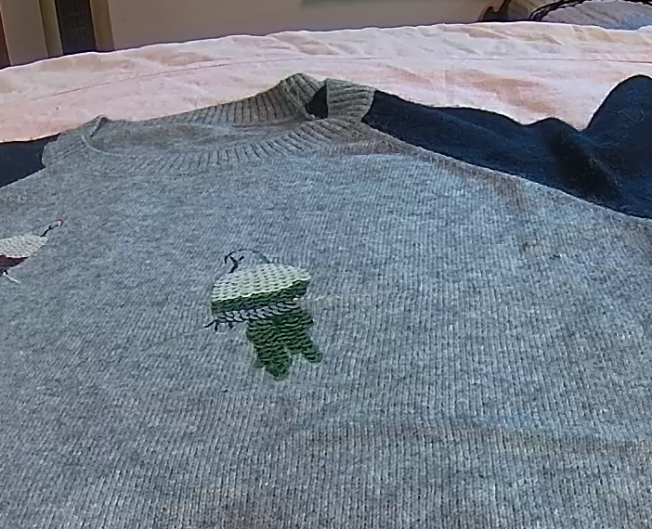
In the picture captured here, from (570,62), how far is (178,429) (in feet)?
1.429

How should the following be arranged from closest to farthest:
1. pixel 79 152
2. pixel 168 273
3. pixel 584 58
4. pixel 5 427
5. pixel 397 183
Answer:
1. pixel 5 427
2. pixel 168 273
3. pixel 397 183
4. pixel 79 152
5. pixel 584 58

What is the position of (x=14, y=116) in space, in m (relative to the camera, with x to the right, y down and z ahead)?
(-0.263, -0.131, 0.536)

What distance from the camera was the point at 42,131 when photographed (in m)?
0.481

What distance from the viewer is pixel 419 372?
0.651ft

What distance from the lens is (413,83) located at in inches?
18.06

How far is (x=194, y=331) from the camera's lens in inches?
9.17

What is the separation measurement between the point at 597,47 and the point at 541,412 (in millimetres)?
474

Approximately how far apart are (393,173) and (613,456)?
0.189m

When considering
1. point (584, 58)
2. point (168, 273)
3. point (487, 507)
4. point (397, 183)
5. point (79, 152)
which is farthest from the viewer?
point (584, 58)

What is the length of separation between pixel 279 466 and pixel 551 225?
15.1cm

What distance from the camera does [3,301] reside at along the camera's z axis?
26.8cm

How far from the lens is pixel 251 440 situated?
183mm

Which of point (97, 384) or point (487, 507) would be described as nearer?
point (487, 507)

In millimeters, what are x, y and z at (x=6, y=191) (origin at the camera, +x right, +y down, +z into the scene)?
(-174, -45, 349)

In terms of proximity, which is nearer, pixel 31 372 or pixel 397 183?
pixel 31 372

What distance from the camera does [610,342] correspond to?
0.651ft

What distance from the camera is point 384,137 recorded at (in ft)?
1.171

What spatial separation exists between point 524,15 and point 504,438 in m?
1.056

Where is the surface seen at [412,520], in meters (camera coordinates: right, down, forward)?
(0.019, 0.059, 0.152)

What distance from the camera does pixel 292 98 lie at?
1.337ft

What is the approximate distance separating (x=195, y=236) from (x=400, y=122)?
0.135 metres
